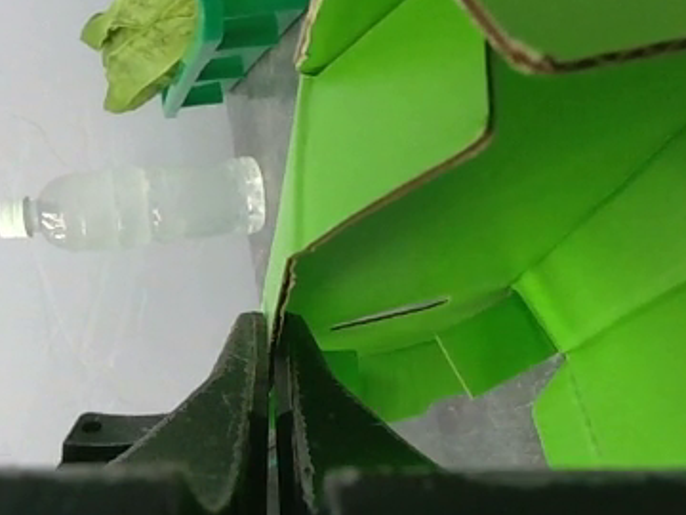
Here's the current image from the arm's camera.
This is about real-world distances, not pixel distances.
> distance from the spot at pixel (65, 77) to the spot at pixel (502, 14)?
The distance of the spot at pixel (65, 77) from the spot at pixel (502, 14) is about 75.8cm.
> Straight-line distance, the spot at pixel (14, 82) to the spot at pixel (143, 378)?
From the spot at pixel (14, 82) to the spot at pixel (143, 378) it is 33.0cm.
> The spot at pixel (502, 14) or the spot at pixel (65, 77): which one is nearer the camera?
Between the spot at pixel (502, 14) and the spot at pixel (65, 77), the lens is nearest to the spot at pixel (502, 14).
> Judge whether the spot at pixel (143, 378) lies more than 100cm away from the camera.
No.
> Judging from the image, how far is the spot at pixel (454, 332) from the spot at pixel (250, 462)?
distance from the spot at pixel (454, 332) to the spot at pixel (250, 462) is roughly 14.0cm
> How far is the spot at pixel (454, 332) from me, looking through this camera?
The spot at pixel (454, 332) lies at roughly 21.5cm from the camera.
